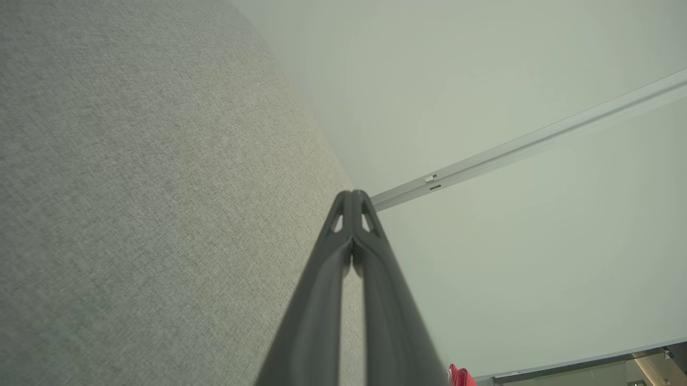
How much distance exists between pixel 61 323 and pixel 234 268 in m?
0.099

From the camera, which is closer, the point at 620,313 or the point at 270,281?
the point at 270,281

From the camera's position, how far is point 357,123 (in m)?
0.775

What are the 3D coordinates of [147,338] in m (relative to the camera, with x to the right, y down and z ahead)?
(-0.110, 0.086, 0.140)

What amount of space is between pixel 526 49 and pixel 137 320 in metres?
0.857

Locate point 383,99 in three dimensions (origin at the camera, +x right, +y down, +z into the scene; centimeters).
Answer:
(11.1, -23.9, 73.6)

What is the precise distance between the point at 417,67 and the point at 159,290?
72.0 centimetres

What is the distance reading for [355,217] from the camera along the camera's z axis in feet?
0.280

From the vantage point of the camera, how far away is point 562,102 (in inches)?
26.38

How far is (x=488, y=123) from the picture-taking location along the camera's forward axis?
720 mm

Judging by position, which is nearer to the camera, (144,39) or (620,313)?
(144,39)

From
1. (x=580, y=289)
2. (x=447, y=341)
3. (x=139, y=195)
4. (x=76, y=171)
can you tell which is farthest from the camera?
(x=447, y=341)

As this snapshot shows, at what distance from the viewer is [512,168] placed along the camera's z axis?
77.2 centimetres

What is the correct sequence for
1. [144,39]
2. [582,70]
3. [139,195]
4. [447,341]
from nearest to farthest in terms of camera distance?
[139,195]
[144,39]
[582,70]
[447,341]

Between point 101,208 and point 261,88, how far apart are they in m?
0.247

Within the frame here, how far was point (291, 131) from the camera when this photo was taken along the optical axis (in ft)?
1.189

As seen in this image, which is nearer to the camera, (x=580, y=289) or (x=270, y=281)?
(x=270, y=281)

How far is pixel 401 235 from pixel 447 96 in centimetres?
48.1

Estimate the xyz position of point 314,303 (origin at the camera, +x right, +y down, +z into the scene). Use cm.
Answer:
(-0.7, 2.8, 6.1)

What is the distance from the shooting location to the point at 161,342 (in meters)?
0.144

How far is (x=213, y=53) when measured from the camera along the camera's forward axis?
285 millimetres

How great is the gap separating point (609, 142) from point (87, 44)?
1.063m

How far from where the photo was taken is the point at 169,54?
0.745ft
